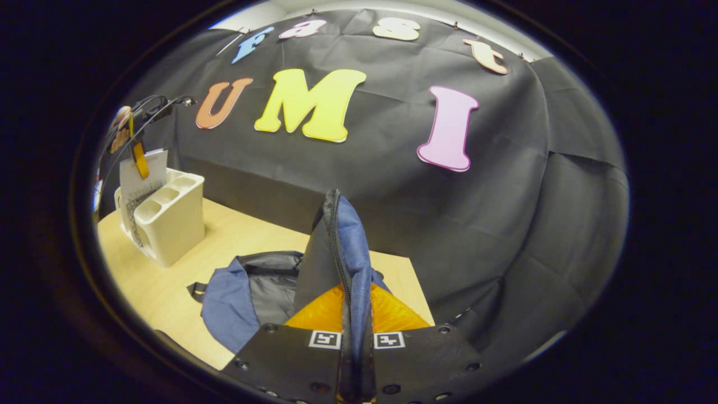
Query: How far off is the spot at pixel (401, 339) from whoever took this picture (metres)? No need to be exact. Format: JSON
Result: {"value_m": 0.06}
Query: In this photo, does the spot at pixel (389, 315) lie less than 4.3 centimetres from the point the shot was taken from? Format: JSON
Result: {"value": false}
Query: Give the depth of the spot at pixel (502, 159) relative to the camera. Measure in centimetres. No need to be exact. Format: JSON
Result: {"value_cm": 42}
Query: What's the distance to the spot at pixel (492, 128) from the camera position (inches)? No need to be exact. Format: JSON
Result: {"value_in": 15}
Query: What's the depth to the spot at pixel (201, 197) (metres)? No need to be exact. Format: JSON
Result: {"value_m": 0.36}
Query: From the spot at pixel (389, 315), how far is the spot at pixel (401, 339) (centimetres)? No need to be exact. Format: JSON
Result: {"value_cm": 3}
